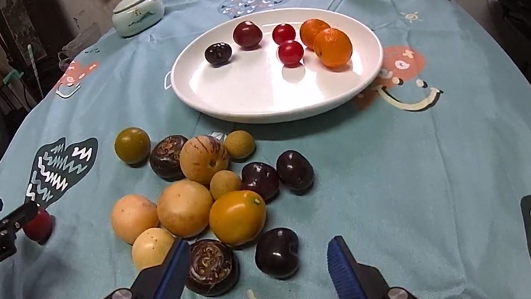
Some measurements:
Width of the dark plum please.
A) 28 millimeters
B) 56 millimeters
A
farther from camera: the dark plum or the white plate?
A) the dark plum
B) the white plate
B
